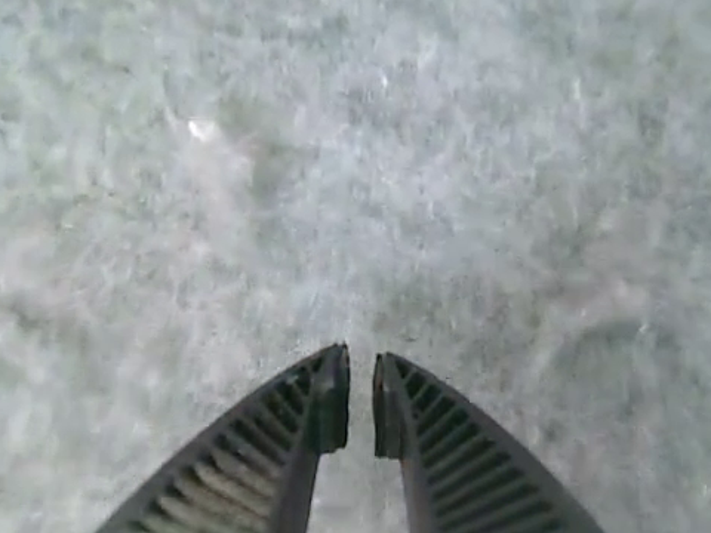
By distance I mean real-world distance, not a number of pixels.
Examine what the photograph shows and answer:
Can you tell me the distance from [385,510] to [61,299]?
0.09m

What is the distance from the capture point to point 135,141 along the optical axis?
16.2cm

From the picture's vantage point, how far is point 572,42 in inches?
6.56

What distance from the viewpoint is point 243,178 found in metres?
0.16

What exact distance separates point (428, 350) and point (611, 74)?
0.276ft

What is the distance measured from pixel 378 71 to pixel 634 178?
6.9cm

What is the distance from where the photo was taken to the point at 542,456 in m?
0.15

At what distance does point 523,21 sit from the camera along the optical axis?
0.548ft

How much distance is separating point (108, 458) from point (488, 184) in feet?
0.35

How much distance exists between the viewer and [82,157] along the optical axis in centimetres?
16.2

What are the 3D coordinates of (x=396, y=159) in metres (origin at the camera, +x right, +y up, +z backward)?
(0.010, 0.026, -0.162)

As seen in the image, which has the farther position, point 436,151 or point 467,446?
point 436,151

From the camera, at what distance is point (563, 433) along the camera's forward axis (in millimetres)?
153

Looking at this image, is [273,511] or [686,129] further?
[686,129]

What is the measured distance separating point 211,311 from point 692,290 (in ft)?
0.38

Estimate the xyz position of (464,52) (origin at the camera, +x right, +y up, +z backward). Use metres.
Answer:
(0.027, 0.054, -0.166)

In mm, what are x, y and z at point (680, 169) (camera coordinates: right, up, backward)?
(82, 24, -162)

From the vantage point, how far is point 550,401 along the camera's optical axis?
0.15 meters

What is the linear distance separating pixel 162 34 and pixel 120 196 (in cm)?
4.1

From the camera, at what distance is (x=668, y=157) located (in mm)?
162
